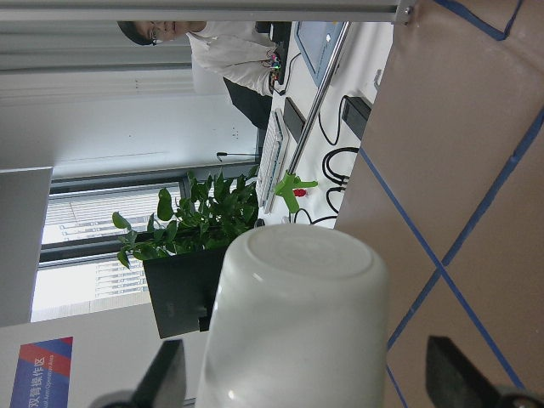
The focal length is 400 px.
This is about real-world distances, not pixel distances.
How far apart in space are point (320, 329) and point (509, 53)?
0.349 meters

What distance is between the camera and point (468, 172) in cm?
41.7

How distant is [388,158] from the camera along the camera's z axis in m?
0.556

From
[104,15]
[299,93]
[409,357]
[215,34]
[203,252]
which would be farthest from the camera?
[215,34]

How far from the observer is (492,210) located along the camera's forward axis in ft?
1.285

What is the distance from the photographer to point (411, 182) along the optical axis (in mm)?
513

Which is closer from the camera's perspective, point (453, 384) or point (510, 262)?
point (453, 384)

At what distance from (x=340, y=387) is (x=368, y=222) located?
52.9 cm

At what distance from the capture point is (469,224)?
16.72 inches

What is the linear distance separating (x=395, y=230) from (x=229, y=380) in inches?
18.60

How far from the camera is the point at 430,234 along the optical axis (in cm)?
49.0

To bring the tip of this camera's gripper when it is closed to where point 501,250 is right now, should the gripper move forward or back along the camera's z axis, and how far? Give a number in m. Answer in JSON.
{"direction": "forward", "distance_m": 0.226}

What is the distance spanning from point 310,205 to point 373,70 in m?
0.461

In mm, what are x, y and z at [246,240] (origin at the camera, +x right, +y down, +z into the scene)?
(-9, 13, 139)

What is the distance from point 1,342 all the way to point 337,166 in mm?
2567

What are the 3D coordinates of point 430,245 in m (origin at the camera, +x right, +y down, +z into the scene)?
(0.195, 0.051, 0.493)

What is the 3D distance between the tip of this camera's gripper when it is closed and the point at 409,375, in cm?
49.5

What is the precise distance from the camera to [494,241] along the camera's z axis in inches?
15.52

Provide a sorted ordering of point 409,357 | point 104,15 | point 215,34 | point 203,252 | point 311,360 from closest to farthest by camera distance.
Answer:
point 311,360
point 104,15
point 409,357
point 203,252
point 215,34

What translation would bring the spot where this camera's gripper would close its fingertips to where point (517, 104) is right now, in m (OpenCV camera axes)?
(0.205, -0.147, 0.190)

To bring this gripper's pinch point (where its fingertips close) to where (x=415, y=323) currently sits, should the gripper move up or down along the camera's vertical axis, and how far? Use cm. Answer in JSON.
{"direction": "down", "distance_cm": 10.7}

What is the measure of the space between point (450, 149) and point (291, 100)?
2.470 feet

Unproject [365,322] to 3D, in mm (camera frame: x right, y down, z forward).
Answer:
(29, 38, 127)

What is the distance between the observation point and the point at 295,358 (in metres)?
0.121

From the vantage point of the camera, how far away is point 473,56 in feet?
1.283

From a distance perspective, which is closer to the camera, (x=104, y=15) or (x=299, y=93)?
(x=104, y=15)

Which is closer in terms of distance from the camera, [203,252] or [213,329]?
[213,329]
